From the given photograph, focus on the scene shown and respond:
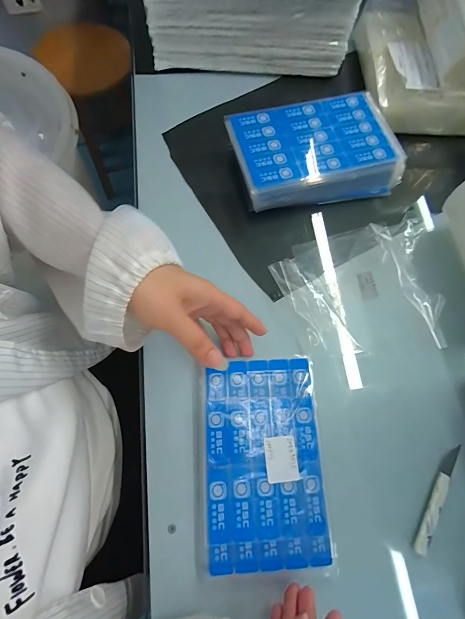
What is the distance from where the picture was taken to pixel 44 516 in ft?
0.732

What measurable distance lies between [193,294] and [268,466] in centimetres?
18.0

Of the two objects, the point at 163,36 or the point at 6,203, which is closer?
the point at 6,203

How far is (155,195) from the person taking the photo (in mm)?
647

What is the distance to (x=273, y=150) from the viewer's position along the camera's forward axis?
36.9 centimetres

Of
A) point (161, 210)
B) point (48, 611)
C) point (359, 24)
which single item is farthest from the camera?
point (161, 210)

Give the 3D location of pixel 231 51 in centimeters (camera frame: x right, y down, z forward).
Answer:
(-0.1, -36.1, 43.2)

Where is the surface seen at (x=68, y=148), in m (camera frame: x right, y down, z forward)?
(-0.367, -0.360, 0.695)

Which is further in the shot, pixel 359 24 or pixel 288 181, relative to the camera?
pixel 359 24

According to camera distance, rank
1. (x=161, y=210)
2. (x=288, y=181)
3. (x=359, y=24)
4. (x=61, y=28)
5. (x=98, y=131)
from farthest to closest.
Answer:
(x=98, y=131), (x=61, y=28), (x=161, y=210), (x=359, y=24), (x=288, y=181)

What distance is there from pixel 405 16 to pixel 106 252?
0.577 meters

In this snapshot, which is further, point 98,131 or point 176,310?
point 98,131

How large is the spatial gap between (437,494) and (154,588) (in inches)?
10.94

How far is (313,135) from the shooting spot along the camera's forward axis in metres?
0.381

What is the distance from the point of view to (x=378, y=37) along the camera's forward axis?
433mm

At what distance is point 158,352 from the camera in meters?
0.328

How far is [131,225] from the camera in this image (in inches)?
9.39

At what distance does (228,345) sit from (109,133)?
133.5 cm

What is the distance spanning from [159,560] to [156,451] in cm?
9.1

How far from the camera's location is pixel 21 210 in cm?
24.5

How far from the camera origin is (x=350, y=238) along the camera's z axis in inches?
12.43

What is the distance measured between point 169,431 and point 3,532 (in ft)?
0.485

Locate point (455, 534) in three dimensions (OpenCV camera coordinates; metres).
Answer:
(0.226, 0.228, 0.293)
